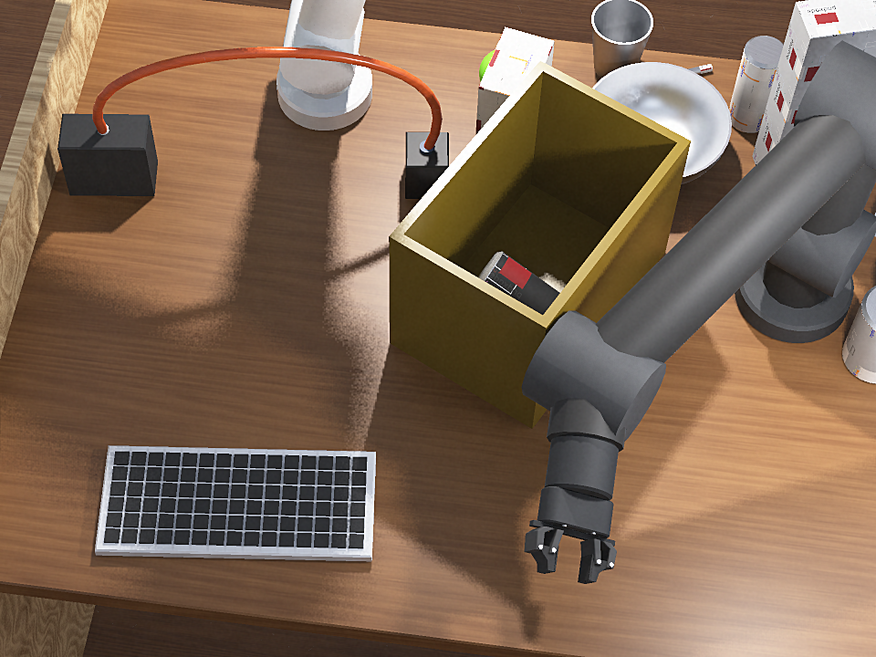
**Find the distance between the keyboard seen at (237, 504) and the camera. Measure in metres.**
1.94

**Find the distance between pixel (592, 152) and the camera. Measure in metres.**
2.07

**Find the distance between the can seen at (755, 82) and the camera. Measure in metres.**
2.16

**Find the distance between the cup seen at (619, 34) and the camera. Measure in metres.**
2.29

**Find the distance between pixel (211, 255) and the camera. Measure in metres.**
2.13

